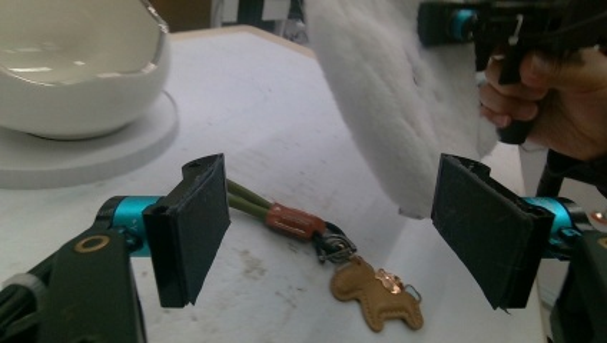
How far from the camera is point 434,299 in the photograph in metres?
0.199

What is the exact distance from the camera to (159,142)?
246 millimetres

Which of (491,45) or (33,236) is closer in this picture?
(33,236)

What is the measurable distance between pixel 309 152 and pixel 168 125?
0.427 ft

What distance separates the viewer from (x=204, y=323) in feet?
0.506

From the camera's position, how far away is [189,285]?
0.252 feet

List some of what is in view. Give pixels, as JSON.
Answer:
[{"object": "green cord", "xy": [248, 197]}]

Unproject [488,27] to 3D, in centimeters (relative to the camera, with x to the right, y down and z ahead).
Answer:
(11.0, -8.4, 18.1)

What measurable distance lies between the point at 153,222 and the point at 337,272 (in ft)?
0.477

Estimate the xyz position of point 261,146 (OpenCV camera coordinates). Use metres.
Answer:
(-0.039, -0.023, 0.292)

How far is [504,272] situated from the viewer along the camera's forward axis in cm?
7.4

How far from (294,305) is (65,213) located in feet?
0.486

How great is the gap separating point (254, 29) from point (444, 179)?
1.990 feet

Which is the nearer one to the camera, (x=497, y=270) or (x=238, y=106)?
(x=497, y=270)

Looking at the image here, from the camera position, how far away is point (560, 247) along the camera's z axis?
7.3 cm

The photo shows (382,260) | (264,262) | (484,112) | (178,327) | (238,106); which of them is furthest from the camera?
(238,106)

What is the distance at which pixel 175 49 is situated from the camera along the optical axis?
1.443ft

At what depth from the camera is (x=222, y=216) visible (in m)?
0.103
